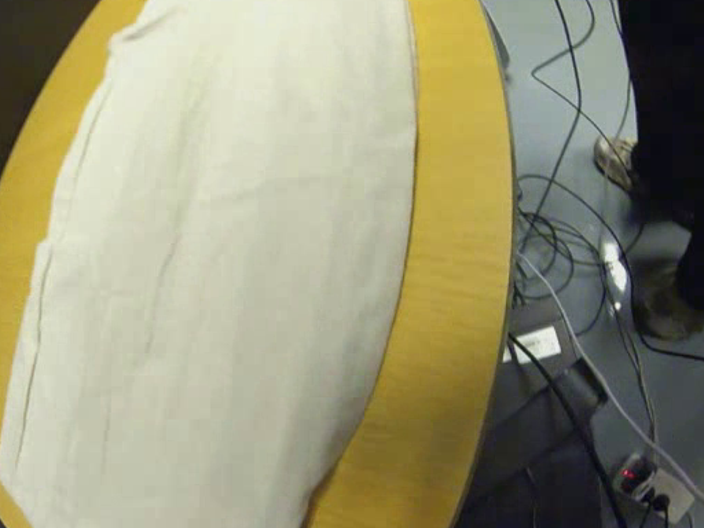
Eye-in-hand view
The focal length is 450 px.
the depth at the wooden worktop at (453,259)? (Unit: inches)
7 inches
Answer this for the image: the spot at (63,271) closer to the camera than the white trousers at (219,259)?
Nope
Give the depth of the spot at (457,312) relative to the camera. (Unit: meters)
0.16 meters
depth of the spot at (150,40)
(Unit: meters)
0.39 meters
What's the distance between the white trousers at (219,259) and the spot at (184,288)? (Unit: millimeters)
30 millimeters
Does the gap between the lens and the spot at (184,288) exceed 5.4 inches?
Yep
